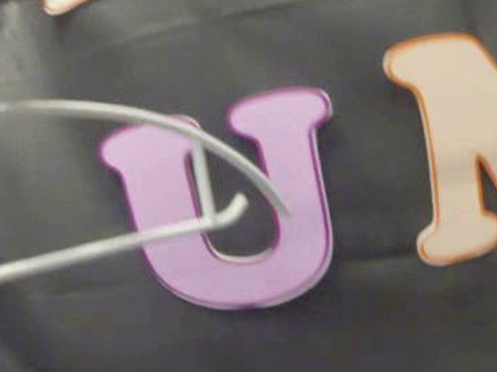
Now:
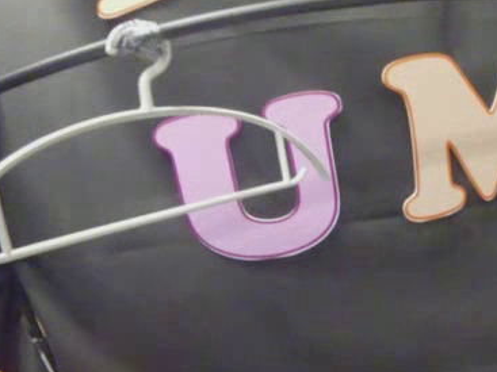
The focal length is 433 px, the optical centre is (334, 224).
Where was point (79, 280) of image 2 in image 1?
[28, 327]
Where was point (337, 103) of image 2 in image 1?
[326, 104]
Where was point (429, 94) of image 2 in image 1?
[450, 89]
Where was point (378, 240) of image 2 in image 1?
[388, 283]
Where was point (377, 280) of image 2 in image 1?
[383, 338]
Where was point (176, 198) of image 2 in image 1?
[122, 230]
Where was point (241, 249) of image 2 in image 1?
[212, 295]
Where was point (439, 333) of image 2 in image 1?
out of view
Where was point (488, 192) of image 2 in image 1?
out of view
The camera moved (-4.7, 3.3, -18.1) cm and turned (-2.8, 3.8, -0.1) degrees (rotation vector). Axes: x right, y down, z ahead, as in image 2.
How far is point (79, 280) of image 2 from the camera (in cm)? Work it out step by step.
Same point in image 1: (28, 327)
Lens distortion: too large to triangulate
Depth by eye: about 67.1 cm
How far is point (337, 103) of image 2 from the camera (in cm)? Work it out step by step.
Same point in image 1: (326, 104)
Lens distortion: too large to triangulate
Depth by eye: about 66.7 cm
